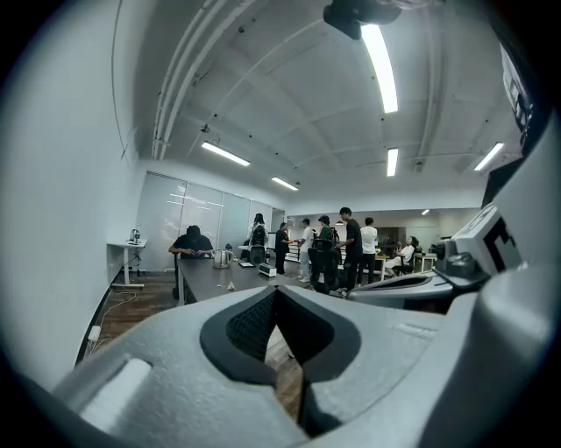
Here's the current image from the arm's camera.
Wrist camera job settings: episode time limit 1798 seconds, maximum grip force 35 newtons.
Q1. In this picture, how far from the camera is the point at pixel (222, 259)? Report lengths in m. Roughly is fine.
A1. 1.3m

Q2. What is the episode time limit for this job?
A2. 1798 seconds

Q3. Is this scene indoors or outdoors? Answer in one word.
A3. Indoors

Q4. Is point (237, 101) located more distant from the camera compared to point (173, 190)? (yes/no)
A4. no

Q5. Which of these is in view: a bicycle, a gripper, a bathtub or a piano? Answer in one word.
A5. Gripper

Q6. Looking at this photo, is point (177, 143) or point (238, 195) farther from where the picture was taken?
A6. point (238, 195)

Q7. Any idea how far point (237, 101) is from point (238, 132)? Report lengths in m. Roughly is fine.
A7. 0.9m

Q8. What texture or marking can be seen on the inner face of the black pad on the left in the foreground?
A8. It has a fine, grid-like texture.

